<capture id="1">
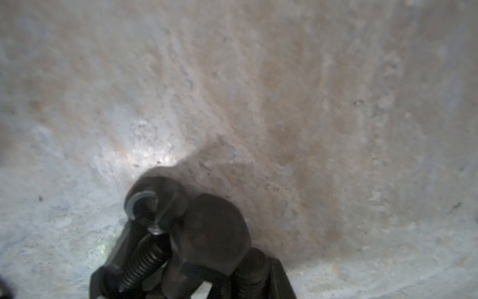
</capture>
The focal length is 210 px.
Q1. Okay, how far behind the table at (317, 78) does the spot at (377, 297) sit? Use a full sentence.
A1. Depth-wise, the spot at (377, 297) exceeds the table at (317, 78) by 1.8 inches.

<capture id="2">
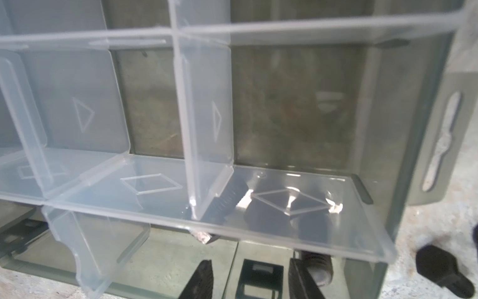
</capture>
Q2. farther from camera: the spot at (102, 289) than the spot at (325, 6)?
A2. yep

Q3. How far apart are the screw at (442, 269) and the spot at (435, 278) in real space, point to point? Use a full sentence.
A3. The distance separating the screw at (442, 269) and the spot at (435, 278) is roughly 0.3 inches.

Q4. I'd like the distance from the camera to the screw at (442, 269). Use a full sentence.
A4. From the viewpoint of this photo, the screw at (442, 269) is 4.6 inches away.

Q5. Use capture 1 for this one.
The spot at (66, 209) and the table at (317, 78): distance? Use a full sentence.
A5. The real-world distance between the spot at (66, 209) and the table at (317, 78) is approximately 4.0 inches.

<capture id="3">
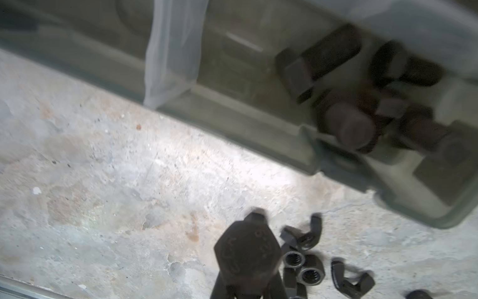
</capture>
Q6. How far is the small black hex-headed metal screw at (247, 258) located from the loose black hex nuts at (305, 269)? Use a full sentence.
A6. The straight-line distance between the small black hex-headed metal screw at (247, 258) and the loose black hex nuts at (305, 269) is 4.5 inches.

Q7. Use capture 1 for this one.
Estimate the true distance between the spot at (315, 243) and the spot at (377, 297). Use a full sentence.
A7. The distance separating the spot at (315, 243) and the spot at (377, 297) is roughly 2.1 inches.

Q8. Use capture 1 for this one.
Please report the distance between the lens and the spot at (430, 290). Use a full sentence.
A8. The spot at (430, 290) has a depth from the camera of 4.0 inches.

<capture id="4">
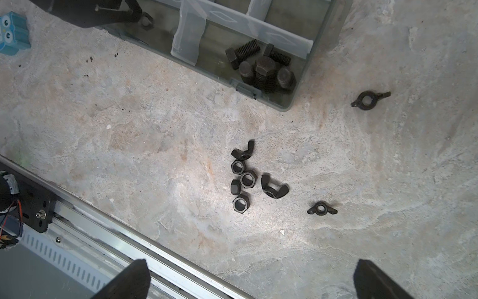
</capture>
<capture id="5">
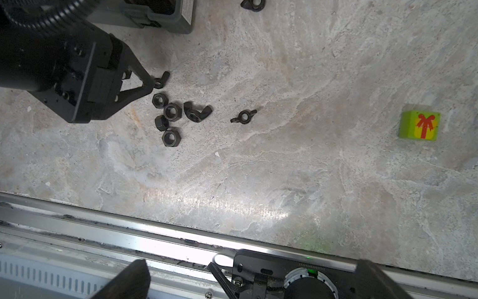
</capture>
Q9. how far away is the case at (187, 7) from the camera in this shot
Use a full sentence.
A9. The z-distance from the camera to the case at (187, 7) is 10.1 inches.

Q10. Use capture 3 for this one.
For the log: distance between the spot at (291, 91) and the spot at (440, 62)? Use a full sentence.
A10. Taking depth into account, the spot at (291, 91) and the spot at (440, 62) are 3.1 inches apart.

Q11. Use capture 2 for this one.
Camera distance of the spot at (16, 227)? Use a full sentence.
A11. The camera is separated from the spot at (16, 227) by 6.9 inches.

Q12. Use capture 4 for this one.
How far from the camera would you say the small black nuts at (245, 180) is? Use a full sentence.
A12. The distance between the lens and the small black nuts at (245, 180) is 11.5 inches.

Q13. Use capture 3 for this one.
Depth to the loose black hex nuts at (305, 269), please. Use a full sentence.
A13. Along the camera's viewing axis, the loose black hex nuts at (305, 269) is 6.6 inches out.

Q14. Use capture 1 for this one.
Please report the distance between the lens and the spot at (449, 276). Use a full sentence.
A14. The z-distance from the camera to the spot at (449, 276) is 3.8 inches.

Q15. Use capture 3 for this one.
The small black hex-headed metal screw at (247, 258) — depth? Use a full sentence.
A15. The small black hex-headed metal screw at (247, 258) is at a depth of 3.1 inches.

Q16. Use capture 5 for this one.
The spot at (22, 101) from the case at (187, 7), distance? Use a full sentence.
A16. The Euclidean distance from the spot at (22, 101) to the case at (187, 7) measures 11.8 inches.

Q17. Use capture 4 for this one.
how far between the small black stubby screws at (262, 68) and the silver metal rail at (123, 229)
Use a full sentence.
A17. The straight-line distance between the small black stubby screws at (262, 68) and the silver metal rail at (123, 229) is 12.7 inches.

